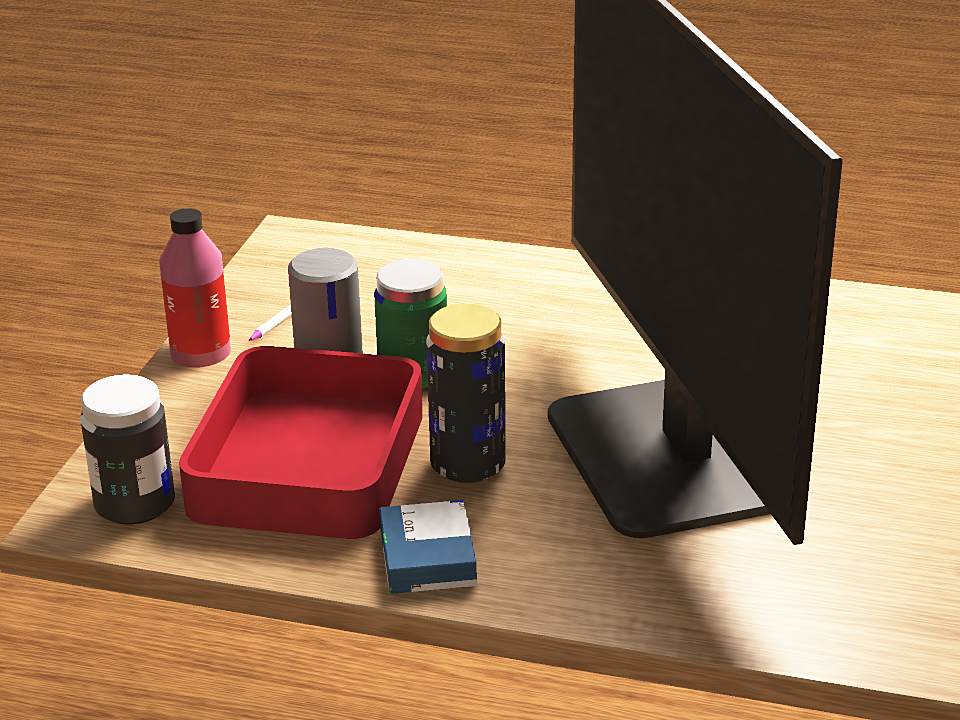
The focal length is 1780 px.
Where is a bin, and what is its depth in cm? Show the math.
Location: (303, 440)
Edge pixels: (195, 430), (409, 451)
Apparent span = √((409 - 195)² + (451 - 430)²) = 215 px
Physical span ≈ 19.0 cm
Depth = focal length · physical span / apparent span = 1780 · 19.0 / 215 = 157.3 cm
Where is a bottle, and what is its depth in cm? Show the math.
Location: (194, 293)
Edge pixels: (185, 209), (202, 366)
Apparent span = √((202 - 185)² + (366 - 209)²) = 158 px
Physical span ≈ 15.9 cm
Depth = focal length · physical span / apparent span = 1780 · 15.9 / 158 = 179.1 cm
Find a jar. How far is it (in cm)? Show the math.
Location: (127, 449)
Edge pixels: (116, 375), (137, 523)
Apparent span = √((137 - 116)² + (523 - 375)²) = 149 px
Physical span ≈ 12.9 cm
Depth = focal length · physical span / apparent span = 1780 · 12.9 / 149 = 154.1 cm
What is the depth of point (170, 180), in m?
3.727
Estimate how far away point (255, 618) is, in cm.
251.1
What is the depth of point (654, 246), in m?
1.541
